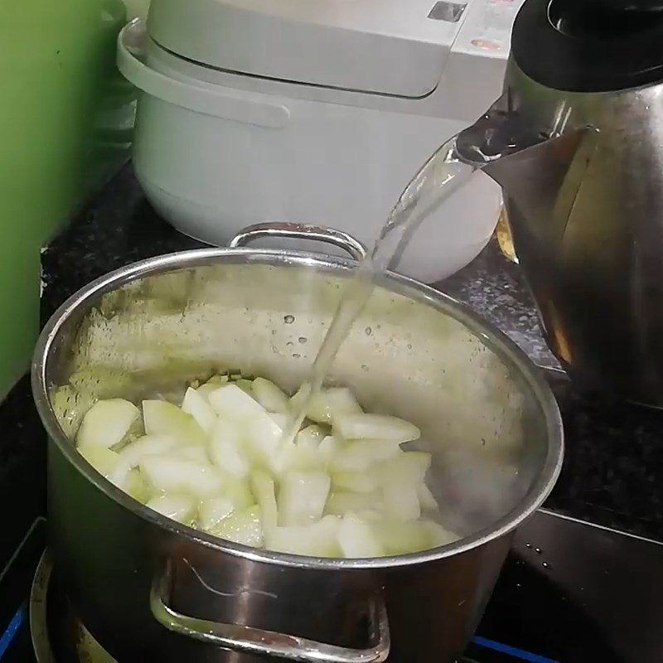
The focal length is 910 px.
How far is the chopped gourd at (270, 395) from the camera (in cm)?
73.6
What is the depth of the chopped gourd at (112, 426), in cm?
66.3
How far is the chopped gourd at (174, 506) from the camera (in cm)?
61.3
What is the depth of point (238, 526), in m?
0.609
